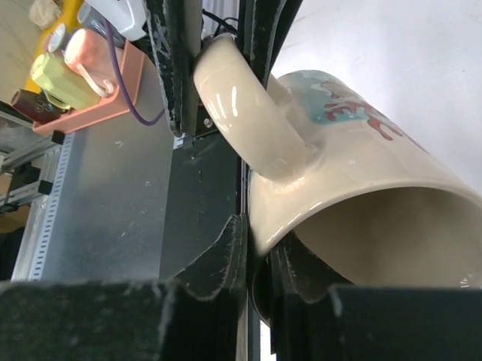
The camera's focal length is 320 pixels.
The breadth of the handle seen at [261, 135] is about 0.7 inches.
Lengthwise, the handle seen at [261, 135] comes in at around 1.9 inches.
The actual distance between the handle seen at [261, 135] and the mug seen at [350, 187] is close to 1.2 inches.
